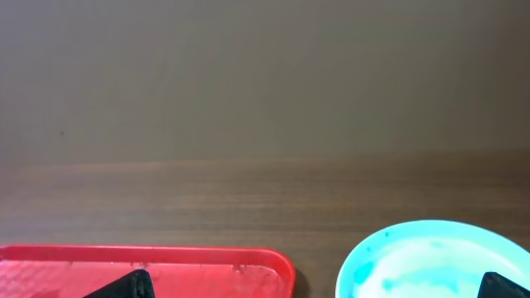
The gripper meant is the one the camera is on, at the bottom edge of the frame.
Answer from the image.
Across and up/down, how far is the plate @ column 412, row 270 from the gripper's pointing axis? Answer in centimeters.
Right by 9.5 cm / down by 16.5 cm
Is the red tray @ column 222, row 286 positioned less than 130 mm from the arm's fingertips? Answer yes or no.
No
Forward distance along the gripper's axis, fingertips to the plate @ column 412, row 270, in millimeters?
190 mm
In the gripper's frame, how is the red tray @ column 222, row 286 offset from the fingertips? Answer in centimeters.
Left by 9.7 cm / down by 18.8 cm / forward by 19.1 cm
